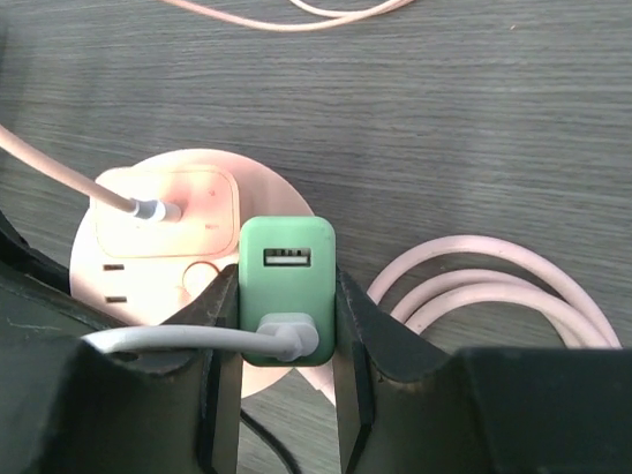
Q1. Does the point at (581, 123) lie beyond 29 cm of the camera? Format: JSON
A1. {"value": false}

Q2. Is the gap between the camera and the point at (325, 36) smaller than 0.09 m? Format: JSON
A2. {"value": false}

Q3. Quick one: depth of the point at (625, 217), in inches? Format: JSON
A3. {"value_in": 6.8}

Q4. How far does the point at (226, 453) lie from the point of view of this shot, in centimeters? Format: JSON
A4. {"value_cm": 9.8}

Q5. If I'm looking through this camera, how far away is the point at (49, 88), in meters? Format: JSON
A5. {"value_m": 0.319}

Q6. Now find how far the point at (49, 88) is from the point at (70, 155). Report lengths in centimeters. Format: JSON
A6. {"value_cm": 6.3}

